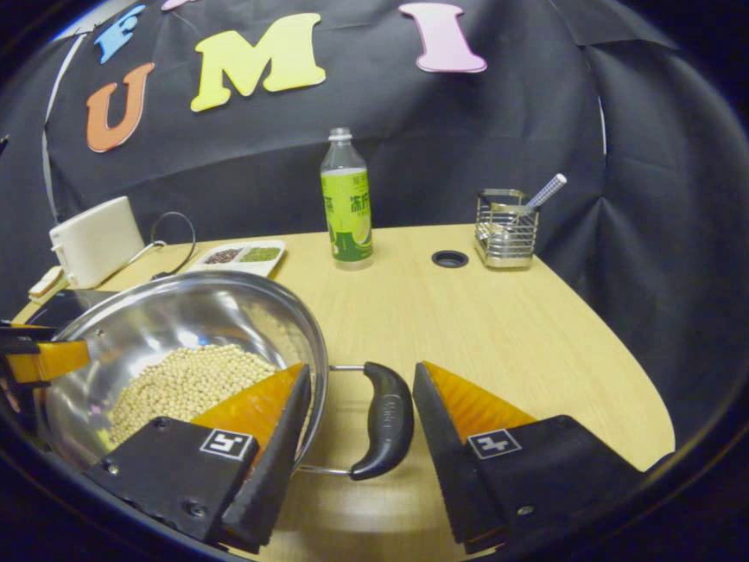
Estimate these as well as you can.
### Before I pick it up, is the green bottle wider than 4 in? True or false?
false

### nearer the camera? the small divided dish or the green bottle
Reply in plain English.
The green bottle is the nearer one.

